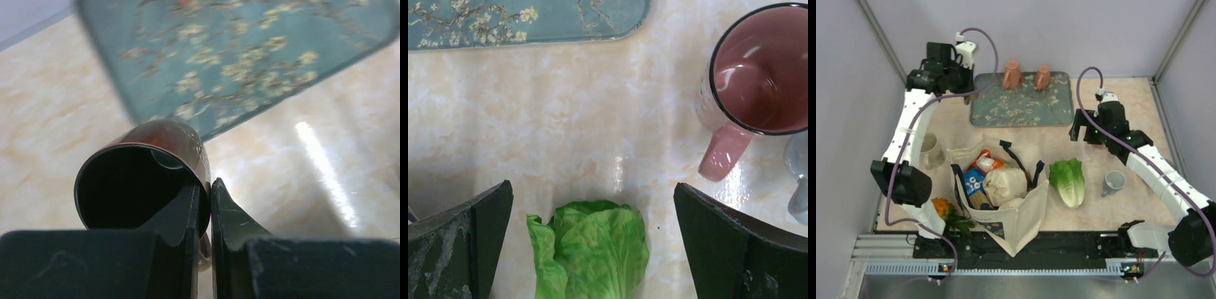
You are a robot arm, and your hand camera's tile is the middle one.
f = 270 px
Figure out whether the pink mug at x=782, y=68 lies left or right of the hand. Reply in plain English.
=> Confirmed: right.
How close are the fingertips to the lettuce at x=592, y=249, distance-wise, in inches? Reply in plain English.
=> Something like 4.8 inches.
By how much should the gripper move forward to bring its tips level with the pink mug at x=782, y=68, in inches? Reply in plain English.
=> That'd be 4.8 inches.
